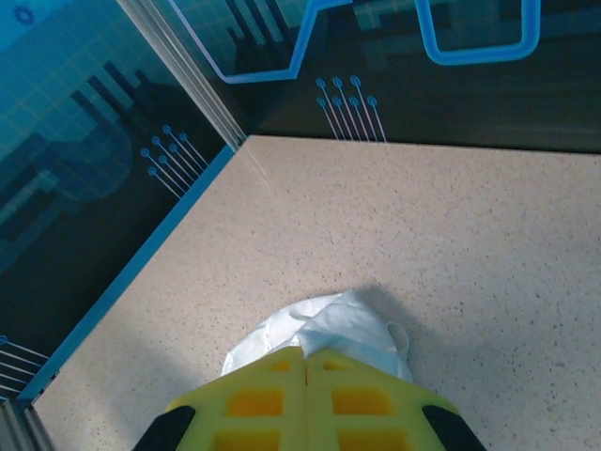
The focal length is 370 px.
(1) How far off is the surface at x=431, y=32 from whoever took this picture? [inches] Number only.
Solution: 18.1
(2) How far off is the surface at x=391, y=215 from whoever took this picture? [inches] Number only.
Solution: 21.9
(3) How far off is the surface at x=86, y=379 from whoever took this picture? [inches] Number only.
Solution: 24.9
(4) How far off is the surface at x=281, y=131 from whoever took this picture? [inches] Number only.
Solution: 32.5
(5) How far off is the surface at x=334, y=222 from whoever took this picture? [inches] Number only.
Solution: 23.5
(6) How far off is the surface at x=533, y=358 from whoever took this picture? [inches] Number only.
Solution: 14.4
